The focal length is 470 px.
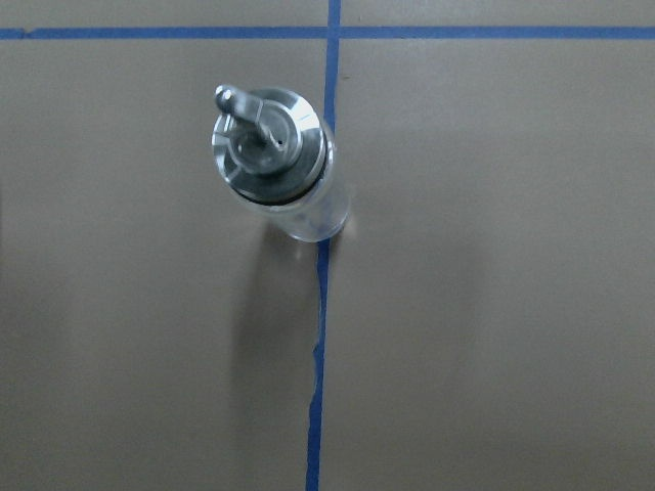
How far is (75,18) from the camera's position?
1.321 feet

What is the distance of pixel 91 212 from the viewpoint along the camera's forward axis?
39.1cm

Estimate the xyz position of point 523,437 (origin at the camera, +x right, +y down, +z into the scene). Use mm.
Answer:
(147, 147, 358)

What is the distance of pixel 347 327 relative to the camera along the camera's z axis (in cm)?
37.2

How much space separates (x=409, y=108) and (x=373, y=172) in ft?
0.194

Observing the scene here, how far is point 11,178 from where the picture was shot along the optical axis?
1.305ft

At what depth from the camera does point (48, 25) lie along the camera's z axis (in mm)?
404

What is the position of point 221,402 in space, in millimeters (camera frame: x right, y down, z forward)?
(-85, 126, 374)

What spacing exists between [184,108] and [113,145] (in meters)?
0.067

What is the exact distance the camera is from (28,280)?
39.1 cm

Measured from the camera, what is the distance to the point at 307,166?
0.740 ft

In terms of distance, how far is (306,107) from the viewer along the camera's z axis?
0.227 metres

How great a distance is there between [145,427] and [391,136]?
304mm

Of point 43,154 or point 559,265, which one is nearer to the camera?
point 559,265

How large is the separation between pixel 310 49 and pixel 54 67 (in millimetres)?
219

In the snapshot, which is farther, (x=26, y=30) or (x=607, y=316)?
(x=26, y=30)

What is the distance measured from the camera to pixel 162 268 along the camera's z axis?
0.384 m

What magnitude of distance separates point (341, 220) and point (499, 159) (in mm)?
134

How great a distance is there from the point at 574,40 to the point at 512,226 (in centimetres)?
15.7

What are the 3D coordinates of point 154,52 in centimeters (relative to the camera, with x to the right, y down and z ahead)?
(-14.6, -16.0, 39.6)
